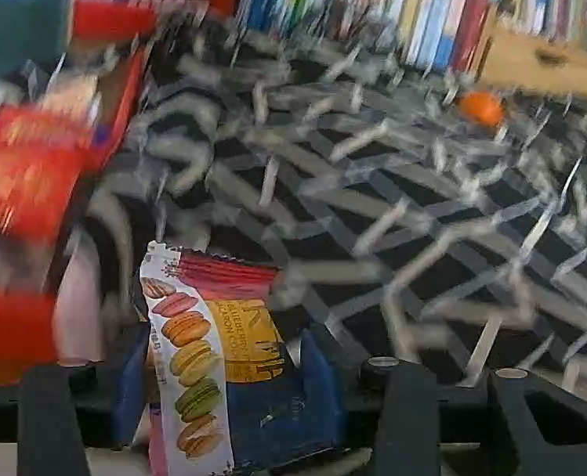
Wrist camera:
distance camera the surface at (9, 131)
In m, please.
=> about 0.324m
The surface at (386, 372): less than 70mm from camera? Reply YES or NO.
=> NO
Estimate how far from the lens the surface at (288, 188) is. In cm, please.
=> about 48.4cm
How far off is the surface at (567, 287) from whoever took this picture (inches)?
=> about 18.2in
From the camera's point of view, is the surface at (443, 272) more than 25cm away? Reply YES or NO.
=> YES
